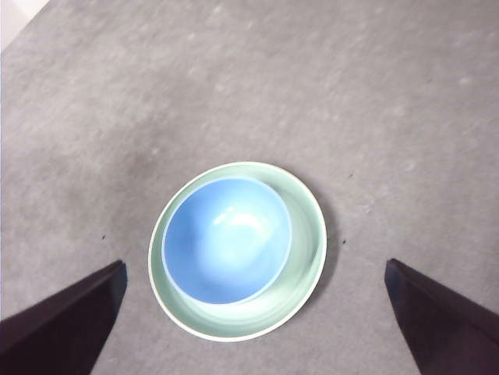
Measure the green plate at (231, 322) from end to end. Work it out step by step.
Physical size ≈ 19.9 cm
Edge pixels: (170, 318), (304, 184)
Size in pixels = sqrt((304 - 170)^2 + (318 - 184)^2) = 190 px
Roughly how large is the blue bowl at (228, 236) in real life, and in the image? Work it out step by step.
Physical size ≈ 13.2 cm
Edge pixels: (163, 240), (290, 240)
Size in pixels = 290 - 163 = 127 px
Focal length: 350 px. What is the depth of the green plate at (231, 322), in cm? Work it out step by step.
Depth = focal length * physical size / size in pixels = 350 * 19.9 / 190 = 36.7 cm
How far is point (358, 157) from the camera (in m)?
0.421
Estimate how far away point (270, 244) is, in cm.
38.9
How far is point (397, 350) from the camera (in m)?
0.322
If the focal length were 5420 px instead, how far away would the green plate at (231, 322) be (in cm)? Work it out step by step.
Depth = focal length * physical size / size in pixels = 5420 * 19.9 / 190 = 567.7 cm
